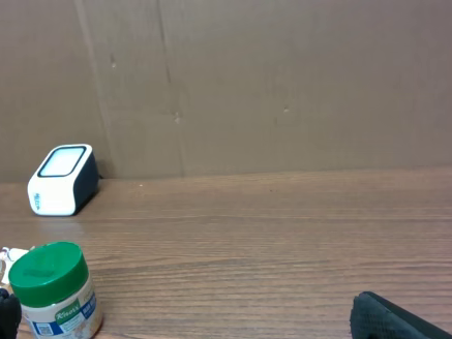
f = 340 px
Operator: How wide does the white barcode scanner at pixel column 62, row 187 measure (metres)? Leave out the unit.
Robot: 0.115
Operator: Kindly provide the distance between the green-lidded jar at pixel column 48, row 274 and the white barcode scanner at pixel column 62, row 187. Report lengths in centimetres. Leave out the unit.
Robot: 28.9
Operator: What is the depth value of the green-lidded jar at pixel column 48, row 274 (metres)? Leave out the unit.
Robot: 0.291
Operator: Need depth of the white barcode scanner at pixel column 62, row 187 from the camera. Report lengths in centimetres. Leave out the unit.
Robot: 55.6
